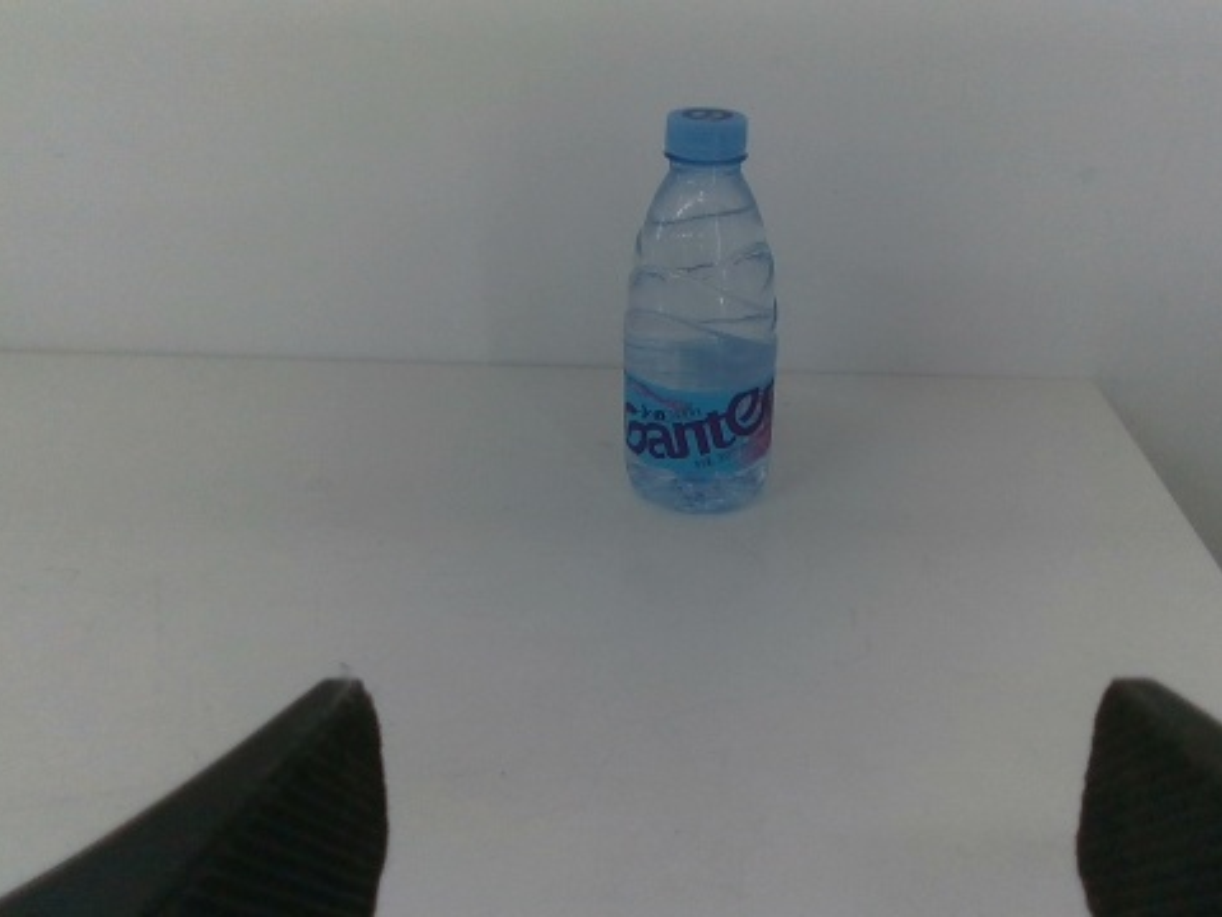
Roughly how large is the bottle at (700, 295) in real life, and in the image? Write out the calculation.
Real size ≈ 17.0 cm
Opposite edges: (700, 108), (700, 510)
Size in pixels = 510 - 108 = 402 px
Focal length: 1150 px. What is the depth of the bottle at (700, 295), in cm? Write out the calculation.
Distance = focal length · real size / size in pixels = 1150 · 17.0 / 402 = 48.6 cm
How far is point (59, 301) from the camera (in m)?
0.64
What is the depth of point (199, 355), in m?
0.66
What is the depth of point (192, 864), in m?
0.08
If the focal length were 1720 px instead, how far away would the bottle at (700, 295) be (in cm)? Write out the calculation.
Distance = focal length · real size / size in pixels = 1720 · 17.0 / 402 = 72.7 cm
